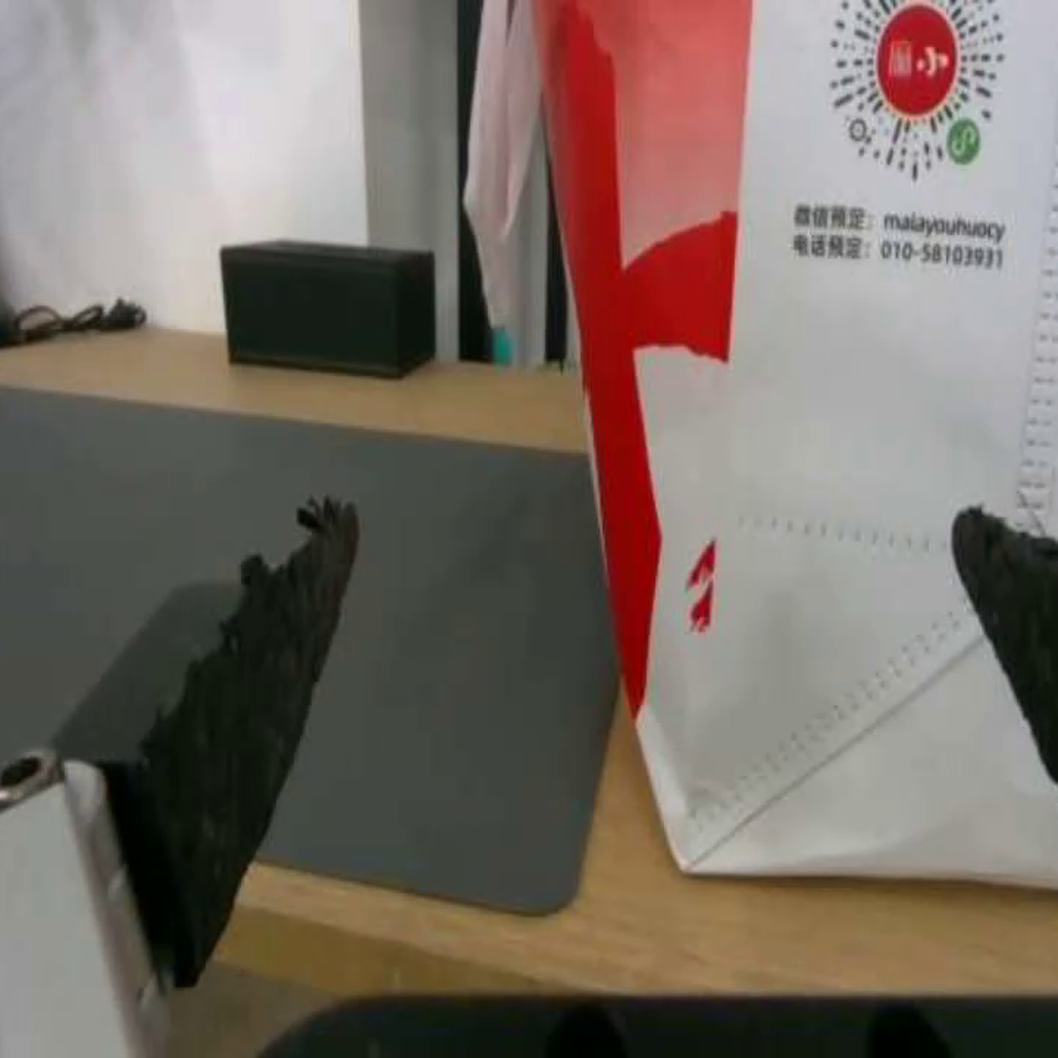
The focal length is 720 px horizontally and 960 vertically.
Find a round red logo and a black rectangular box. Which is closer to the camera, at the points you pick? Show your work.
Round red logo: at (914, 49), depth: about 19.0 cm
Black rectangular box: at (351, 310), depth: about 76.9 cm
Depths: 19.0 < 76.9
Closer: round red logo
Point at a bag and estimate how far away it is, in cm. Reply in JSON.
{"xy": [919, 259], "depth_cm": 19.7}
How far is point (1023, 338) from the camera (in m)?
0.20
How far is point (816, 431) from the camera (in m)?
0.21
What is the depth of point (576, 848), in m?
0.26
